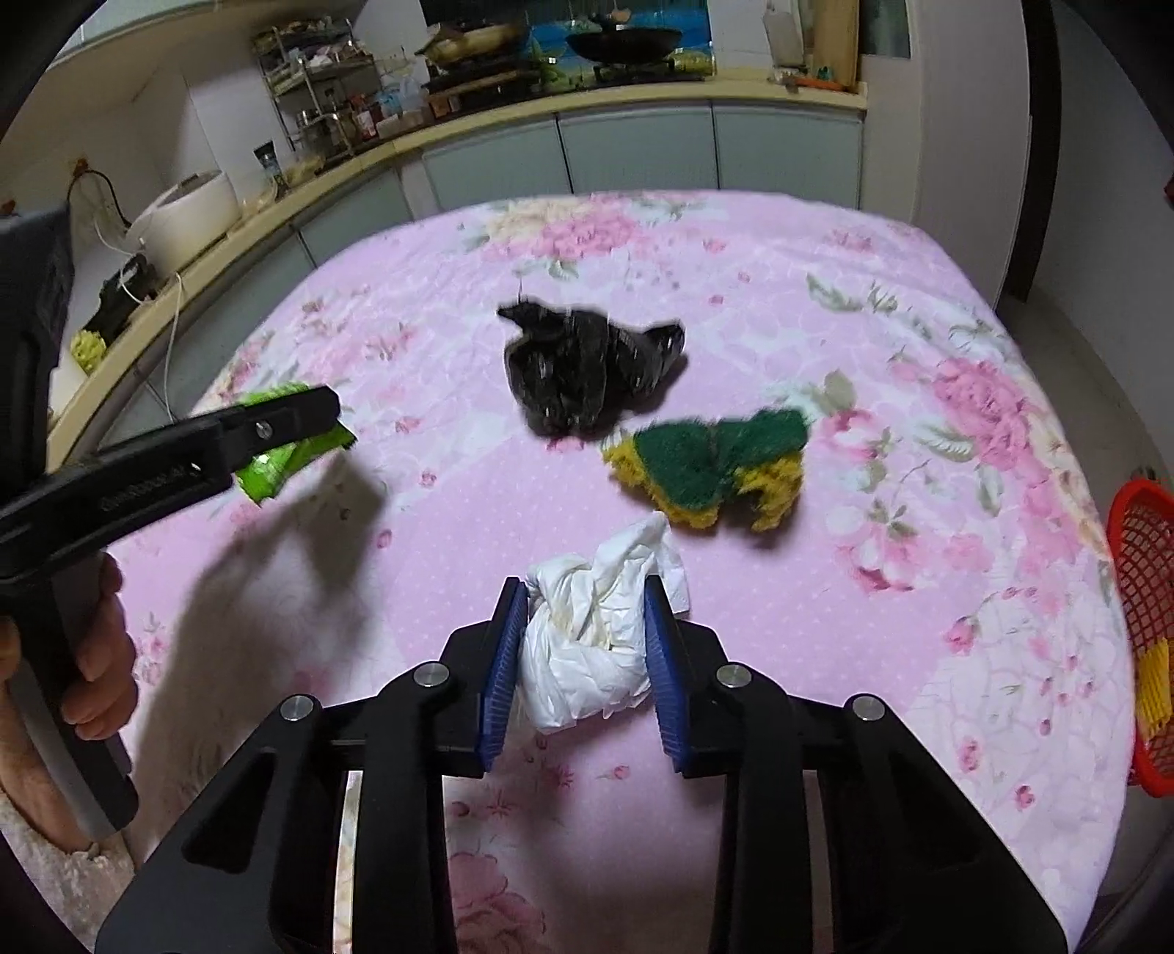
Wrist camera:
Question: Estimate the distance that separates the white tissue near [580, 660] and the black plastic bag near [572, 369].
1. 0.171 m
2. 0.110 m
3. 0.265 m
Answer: 2

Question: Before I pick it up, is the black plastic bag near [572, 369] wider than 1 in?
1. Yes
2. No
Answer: 1

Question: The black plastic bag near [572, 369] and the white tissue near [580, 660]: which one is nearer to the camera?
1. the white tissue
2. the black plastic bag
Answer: 1

